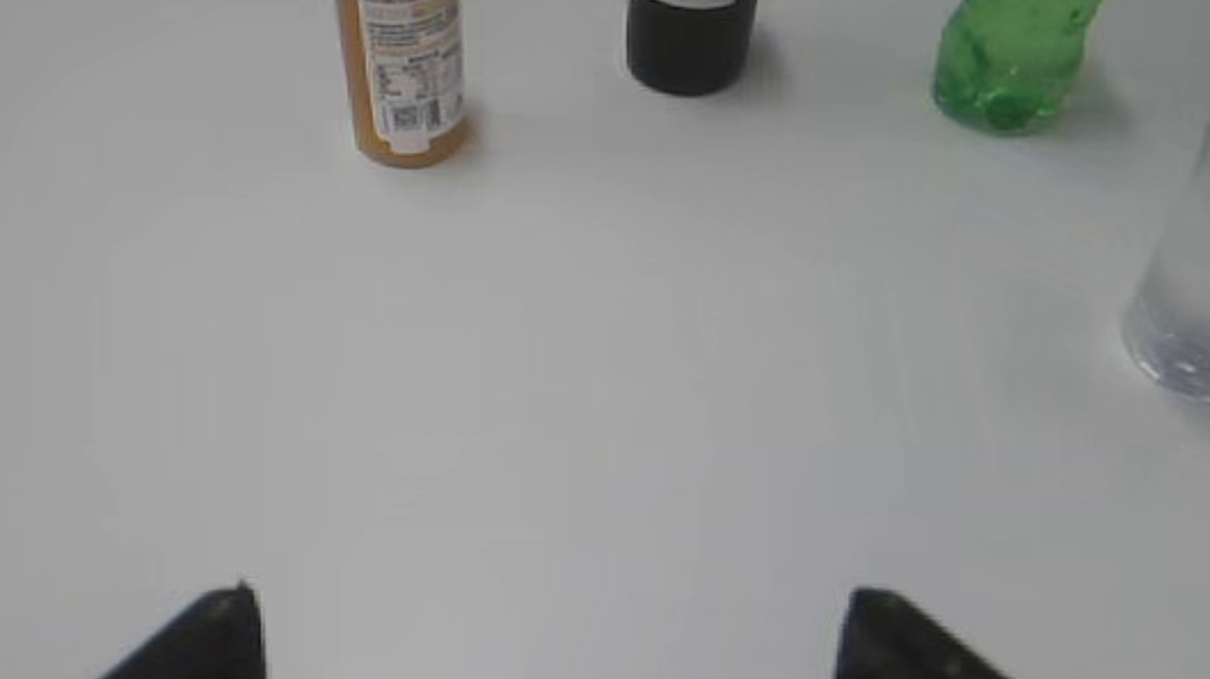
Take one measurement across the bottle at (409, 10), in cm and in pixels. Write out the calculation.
True size ≈ 4.6 cm
Opposite edges: (340, 13), (458, 9)
Size in the image = √((458 - 340)² + (13 - 9)²) = 118 px
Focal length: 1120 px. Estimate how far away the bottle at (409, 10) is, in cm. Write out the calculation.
Depth = focal length · true size / size in the image = 1120 · 4.6 / 118 = 43.7 cm
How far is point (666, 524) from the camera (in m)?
0.372
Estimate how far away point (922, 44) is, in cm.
55.1
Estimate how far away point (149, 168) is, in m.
0.487
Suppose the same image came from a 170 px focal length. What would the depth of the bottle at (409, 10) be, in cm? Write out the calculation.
Depth = focal length · true size / size in the image = 170 · 4.6 / 118 = 6.6 cm
